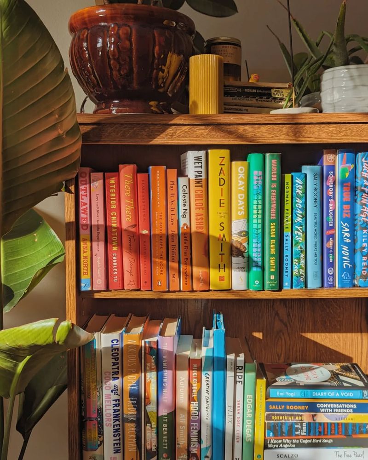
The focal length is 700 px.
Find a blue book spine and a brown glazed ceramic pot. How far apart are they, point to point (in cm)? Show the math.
Blue book spine: pixel (346, 218), depth ≈ 123.1 cm
Brown glazed ceramic pot: pixel (130, 56), depth ≈ 115.1 cm
Gap across the image ≈ 45.4 cm
Depth gap = 123.1 - 115.1 = 8.0 cm
Distance = √(gap across the image² + depth gap²) = √(45.4² + 8.0²) = 46.1 cm
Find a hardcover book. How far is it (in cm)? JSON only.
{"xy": [219, 219], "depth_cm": 123.0}
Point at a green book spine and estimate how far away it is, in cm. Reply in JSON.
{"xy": [272, 220], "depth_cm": 122.8}
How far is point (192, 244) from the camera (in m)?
1.233
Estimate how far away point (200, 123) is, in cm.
119.6
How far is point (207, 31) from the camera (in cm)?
143.0
